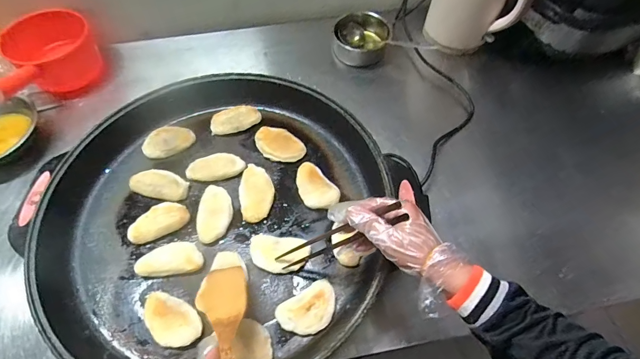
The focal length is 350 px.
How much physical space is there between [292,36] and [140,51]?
0.370 m

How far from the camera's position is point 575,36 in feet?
2.431

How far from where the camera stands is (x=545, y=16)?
740 mm

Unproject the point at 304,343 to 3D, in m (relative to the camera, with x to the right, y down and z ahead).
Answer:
(-0.022, 0.233, 0.496)

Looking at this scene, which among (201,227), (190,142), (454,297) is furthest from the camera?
(190,142)

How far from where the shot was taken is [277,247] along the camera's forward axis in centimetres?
55.7

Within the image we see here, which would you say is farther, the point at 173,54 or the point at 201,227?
the point at 173,54

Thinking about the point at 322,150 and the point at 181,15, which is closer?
the point at 322,150

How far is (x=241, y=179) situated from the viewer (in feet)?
2.020

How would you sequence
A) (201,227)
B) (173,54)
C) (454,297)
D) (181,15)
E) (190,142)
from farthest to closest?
(181,15), (173,54), (190,142), (201,227), (454,297)

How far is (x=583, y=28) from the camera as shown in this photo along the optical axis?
0.729 meters

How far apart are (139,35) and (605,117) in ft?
4.099

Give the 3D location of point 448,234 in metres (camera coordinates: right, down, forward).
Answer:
(0.225, 0.096, 0.618)

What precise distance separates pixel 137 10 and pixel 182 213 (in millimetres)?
615

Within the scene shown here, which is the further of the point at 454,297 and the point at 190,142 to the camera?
the point at 190,142

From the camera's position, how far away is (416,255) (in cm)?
38.2

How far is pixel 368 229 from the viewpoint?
1.336 ft

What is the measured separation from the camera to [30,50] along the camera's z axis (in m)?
0.731

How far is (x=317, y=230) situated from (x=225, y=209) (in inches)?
6.21

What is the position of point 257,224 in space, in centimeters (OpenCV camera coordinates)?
(-10.6, 7.7, 59.1)

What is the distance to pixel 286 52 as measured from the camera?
868 millimetres

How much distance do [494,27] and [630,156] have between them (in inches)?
23.34

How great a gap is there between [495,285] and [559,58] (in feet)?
2.299
